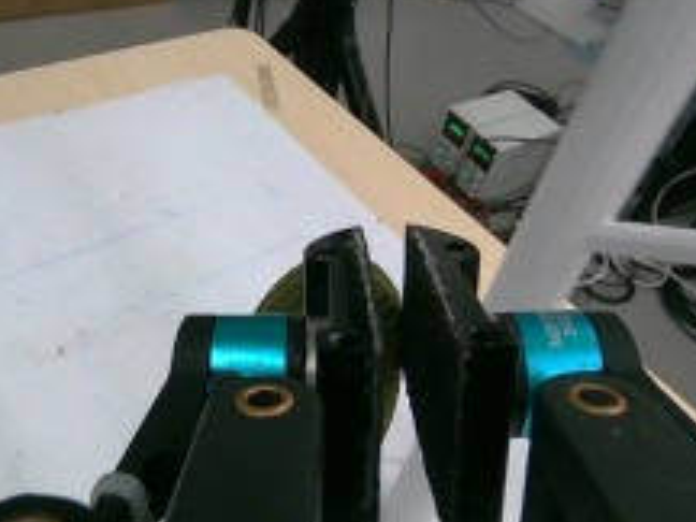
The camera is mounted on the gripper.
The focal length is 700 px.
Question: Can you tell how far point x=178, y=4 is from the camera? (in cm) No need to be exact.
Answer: around 198 centimeters

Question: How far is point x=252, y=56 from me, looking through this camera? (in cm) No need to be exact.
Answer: around 60 centimeters

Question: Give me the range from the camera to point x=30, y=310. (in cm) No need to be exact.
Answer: around 36 centimeters

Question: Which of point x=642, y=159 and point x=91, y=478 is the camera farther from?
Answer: point x=91, y=478

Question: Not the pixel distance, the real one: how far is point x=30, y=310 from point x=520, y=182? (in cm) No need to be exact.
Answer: around 135 centimeters

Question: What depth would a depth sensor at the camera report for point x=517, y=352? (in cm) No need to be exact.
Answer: around 8 centimeters

